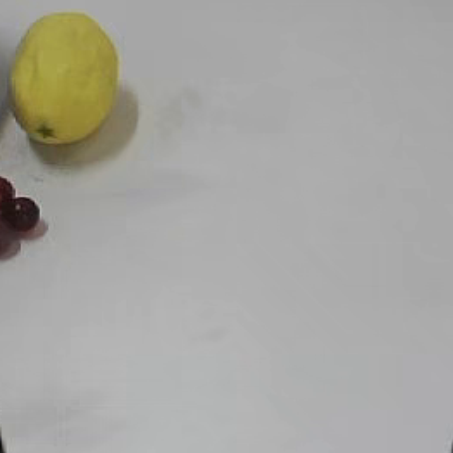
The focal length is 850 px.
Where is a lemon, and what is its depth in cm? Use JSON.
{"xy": [66, 76], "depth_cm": 46.8}
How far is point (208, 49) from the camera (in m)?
0.563
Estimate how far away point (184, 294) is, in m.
0.436
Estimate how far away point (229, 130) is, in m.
0.513
